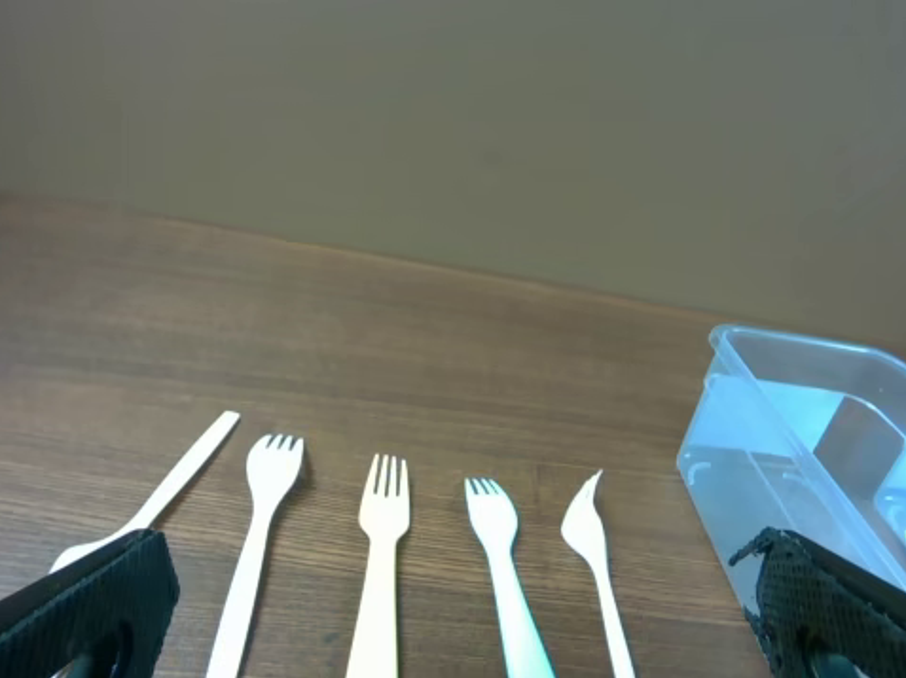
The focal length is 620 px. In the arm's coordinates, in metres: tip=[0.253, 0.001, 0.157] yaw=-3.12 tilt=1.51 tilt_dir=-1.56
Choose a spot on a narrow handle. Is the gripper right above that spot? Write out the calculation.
Narrow handle: pixel (374, 650)
Spot straight below the gripper: below the picture
Offset right in the picture ≈ -0.007 m
Offset up in the picture ≈ 0.093 m
Picture right, in the arm's axes = (cos(yaw), sin(yaw)) = (cos(-3.12), sin(-3.12)) = (-1.000, -0.022)
Picture up, in the arm's axes = (-sin(yaw), cos(yaw)) = (0.022, -1.000)
Move = offset right × picture right + offset up × picture up = -0.007 × (-1.000, -0.022) + 0.093 × (0.022, -1.000) = (0.009, -0.093) m
New position = tip + move = (0.253, 0.001) + (0.009, -0.093) = (0.262, -0.092) m
Distance to move = √(0.009² + (-0.093)²) = 0.093 m
Lined up (within 0.02 m)? 0.093 ≥ 0.02, so no
